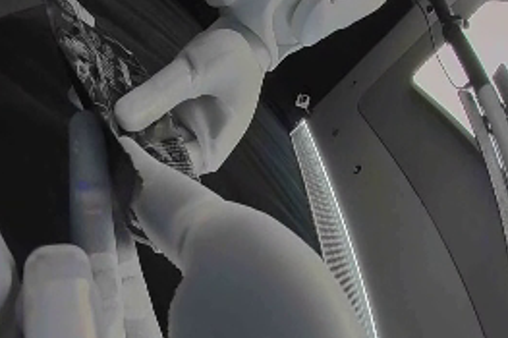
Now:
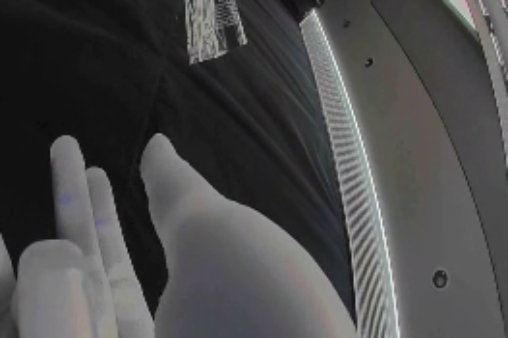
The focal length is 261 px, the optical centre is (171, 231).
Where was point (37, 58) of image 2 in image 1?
[19, 157]
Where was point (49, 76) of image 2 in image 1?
[28, 179]
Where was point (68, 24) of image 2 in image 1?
[56, 125]
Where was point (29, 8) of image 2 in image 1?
[20, 102]
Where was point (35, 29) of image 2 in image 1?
[22, 126]
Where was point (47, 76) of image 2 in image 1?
[26, 178]
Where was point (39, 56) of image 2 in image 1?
[21, 156]
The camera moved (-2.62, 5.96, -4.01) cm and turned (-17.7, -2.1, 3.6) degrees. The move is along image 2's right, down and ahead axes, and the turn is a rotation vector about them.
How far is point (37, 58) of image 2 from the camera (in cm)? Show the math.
Same point in image 1: (19, 157)
Lens distortion: too large to triangulate
Depth by eye ≈ 53.5 cm
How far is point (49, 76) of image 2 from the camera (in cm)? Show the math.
Same point in image 1: (28, 179)
Lens distortion: too large to triangulate
Depth by eye ≈ 54.3 cm
